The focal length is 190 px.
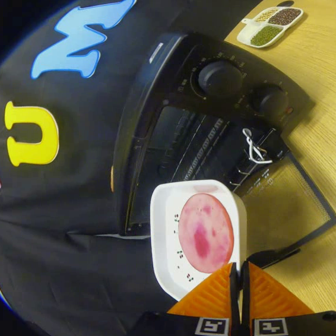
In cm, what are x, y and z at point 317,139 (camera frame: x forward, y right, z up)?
(17.6, 17.4, 4.6)

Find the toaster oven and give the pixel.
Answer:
[193,118]

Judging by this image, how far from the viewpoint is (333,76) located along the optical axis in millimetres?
155

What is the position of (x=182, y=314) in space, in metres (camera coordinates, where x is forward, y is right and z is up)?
(0.069, -0.003, -0.081)

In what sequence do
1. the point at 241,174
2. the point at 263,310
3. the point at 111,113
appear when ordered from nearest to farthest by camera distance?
the point at 263,310 → the point at 241,174 → the point at 111,113

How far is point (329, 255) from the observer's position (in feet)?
0.42

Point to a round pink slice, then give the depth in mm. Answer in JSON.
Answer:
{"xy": [206, 232], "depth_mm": 165}

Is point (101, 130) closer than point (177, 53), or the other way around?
point (177, 53)

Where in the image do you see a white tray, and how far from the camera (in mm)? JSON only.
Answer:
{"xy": [166, 248], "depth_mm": 225}

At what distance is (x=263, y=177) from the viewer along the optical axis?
0.26 m

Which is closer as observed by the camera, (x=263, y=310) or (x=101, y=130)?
(x=263, y=310)

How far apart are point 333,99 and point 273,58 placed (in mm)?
177

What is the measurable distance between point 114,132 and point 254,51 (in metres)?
0.50

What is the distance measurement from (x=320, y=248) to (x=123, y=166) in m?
0.24

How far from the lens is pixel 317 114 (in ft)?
0.59

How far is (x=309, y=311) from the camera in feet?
0.15

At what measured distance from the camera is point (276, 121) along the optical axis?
184mm

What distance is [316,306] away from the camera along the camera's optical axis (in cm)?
11.6

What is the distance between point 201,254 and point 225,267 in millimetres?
53

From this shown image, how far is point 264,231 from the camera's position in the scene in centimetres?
23.5
